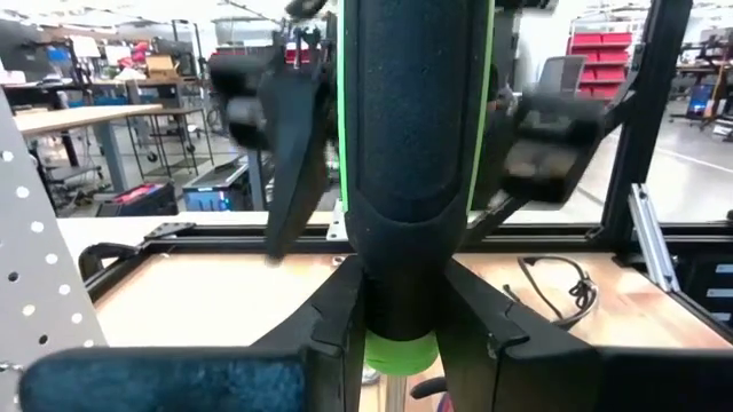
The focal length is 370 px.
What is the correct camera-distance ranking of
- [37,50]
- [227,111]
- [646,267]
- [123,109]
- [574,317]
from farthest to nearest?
[37,50], [123,109], [646,267], [574,317], [227,111]

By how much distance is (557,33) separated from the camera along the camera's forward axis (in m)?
3.544

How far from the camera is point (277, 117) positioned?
0.157 m

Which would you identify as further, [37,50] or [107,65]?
[107,65]

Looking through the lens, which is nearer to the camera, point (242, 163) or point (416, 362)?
point (416, 362)

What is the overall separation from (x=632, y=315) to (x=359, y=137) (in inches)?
18.92

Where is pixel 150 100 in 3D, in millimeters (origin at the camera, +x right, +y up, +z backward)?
(-2430, 1212, -4092)

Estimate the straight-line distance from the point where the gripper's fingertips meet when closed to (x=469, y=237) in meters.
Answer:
0.483

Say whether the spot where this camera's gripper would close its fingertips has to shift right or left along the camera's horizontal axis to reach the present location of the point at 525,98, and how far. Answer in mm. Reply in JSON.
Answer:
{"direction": "right", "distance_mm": 55}

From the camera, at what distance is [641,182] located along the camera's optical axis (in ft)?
1.717

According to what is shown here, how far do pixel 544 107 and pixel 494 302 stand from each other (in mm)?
111

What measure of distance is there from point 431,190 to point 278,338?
0.041 m

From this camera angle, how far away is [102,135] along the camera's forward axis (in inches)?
119.94

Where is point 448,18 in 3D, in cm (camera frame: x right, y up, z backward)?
(1.4, 3.5, -6.7)

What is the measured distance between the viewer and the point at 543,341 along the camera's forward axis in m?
0.060

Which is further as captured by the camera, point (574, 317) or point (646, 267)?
point (646, 267)

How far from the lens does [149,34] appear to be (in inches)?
166.16

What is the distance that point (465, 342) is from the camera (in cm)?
7.7

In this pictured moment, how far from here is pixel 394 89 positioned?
7.1 centimetres

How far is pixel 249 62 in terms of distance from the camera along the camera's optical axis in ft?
0.562

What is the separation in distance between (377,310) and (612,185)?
57.6 centimetres

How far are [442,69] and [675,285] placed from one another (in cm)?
55.3

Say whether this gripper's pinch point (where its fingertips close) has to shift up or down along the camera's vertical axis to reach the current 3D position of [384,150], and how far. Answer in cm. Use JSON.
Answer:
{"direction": "up", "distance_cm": 3.1}

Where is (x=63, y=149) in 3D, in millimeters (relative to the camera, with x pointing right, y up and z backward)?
(-3017, 590, -3622)

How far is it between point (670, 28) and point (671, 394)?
602mm

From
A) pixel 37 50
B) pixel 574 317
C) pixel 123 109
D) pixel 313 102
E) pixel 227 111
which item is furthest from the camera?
pixel 37 50

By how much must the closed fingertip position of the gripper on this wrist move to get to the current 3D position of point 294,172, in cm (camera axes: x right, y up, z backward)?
(-3.9, 3.3, -3.4)
